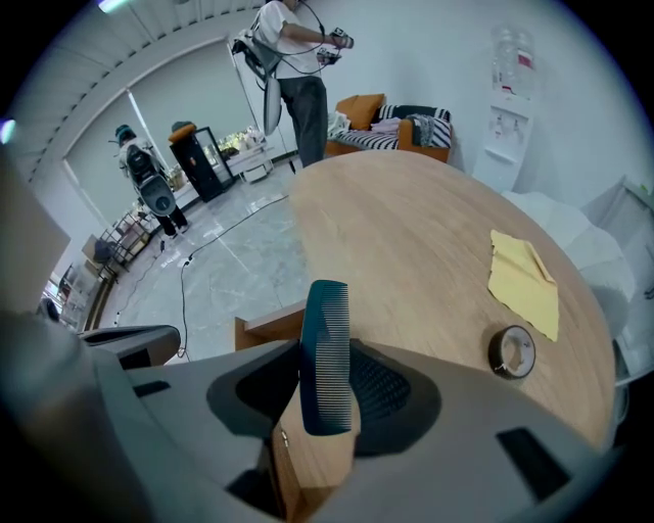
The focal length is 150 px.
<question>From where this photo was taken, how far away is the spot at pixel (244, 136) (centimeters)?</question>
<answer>189.7</answer>
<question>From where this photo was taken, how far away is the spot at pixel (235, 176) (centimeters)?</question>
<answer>214.5</answer>
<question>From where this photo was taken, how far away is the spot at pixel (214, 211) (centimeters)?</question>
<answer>159.1</answer>
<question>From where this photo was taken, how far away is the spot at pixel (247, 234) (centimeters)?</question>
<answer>109.1</answer>
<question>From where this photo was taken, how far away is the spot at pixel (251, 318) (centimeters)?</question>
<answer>65.8</answer>
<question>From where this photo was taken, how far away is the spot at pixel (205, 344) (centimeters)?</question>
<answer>60.3</answer>
